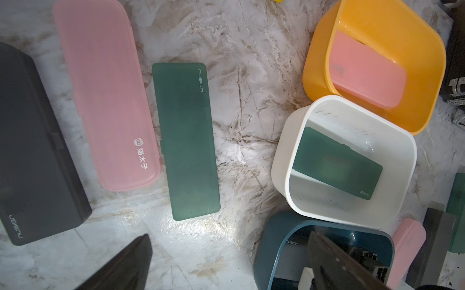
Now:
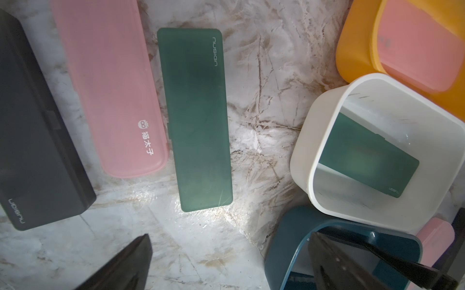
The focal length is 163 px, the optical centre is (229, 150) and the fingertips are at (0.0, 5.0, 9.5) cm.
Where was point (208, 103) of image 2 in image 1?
[196, 122]
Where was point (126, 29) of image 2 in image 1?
[125, 64]
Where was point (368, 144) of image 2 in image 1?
[336, 153]
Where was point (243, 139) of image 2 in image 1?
[228, 152]
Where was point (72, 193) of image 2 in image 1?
[70, 206]
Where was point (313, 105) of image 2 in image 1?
[287, 121]
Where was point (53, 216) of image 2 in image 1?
[51, 230]
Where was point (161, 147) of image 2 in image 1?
[154, 162]
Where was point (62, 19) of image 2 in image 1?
[71, 57]
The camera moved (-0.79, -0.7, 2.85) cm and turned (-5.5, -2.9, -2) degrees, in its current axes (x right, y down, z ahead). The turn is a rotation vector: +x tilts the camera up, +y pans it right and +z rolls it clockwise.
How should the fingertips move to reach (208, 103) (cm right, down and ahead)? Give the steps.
Match in image 1: (196, 122)
Lens distortion: small
Without the rotation = (196, 122) rotated by (5.5, 2.9, 2) degrees = (205, 105)
Parallax in x = 205 − 208 = -3 px, too small to triangulate
Depth by eye ≈ 18.7 cm
Right of the camera ≈ -2.5 cm
Down from the camera ≈ -5.1 cm
From the fingertips = (right, down, depth) − fingertips = (-2.5, -5.1, 18.7) − (0.0, 5.0, 9.5) = (-2.5, -10.1, 9.2) cm
Would the fingertips close on that exact spot? no
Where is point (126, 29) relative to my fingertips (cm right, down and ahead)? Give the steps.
Match in image 1: (125, 64)
Lens distortion: small, but non-square pixels can throw off triangulation
Depth by eye ≈ 16.5 cm
Right of the camera ≈ -10.5 cm
Down from the camera ≈ -11.5 cm
From the fingertips = (right, down, depth) − fingertips = (-10.5, -11.5, 16.5) − (0.0, 5.0, 9.5) = (-10.5, -16.5, 7.0) cm
Would the fingertips close on that exact spot? no
